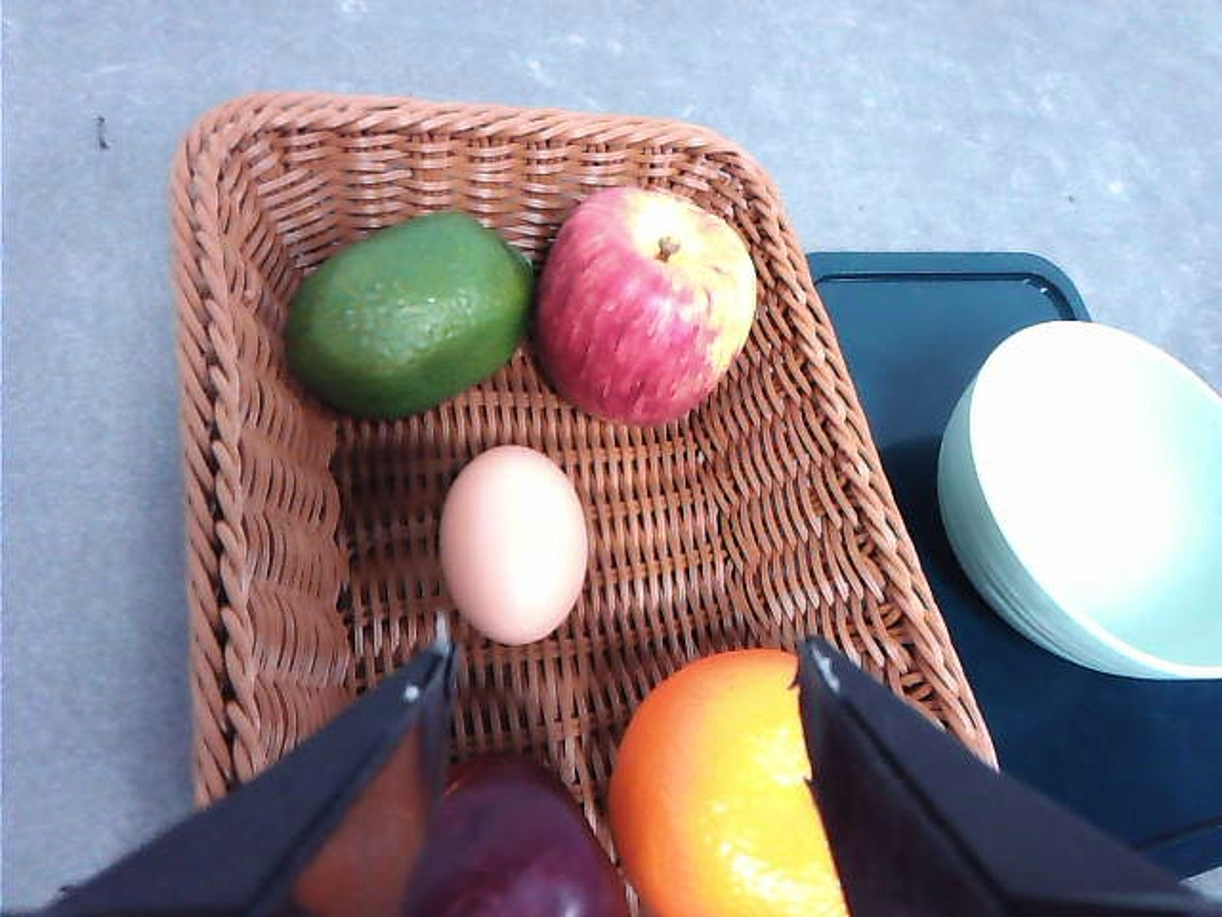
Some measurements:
If the green avocado-like fruit near (417, 310) and the orange fruit near (715, 816) were swept leftward together in the camera's view, which of the green avocado-like fruit near (417, 310) or the orange fruit near (715, 816) would be at the back, liable to be bumped from behind? Answer in JSON. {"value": "the orange fruit"}
Which way does the red-yellow apple near (646, 287) slide in the picture if it's pulled toward the green avocado-like fruit near (417, 310), right or left? Answer in JSON. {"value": "left"}
After a quarter turn clockwise of the image, which of the dark purple fruit near (510, 849) or the pale tan egg near (516, 545) lies closer to the right edge? Answer in JSON. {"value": "the pale tan egg"}
If a divider is placed between the orange fruit near (715, 816) and the dark purple fruit near (510, 849), on which side of it in the image does the orange fruit near (715, 816) end up, left or right? Answer in JSON. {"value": "right"}
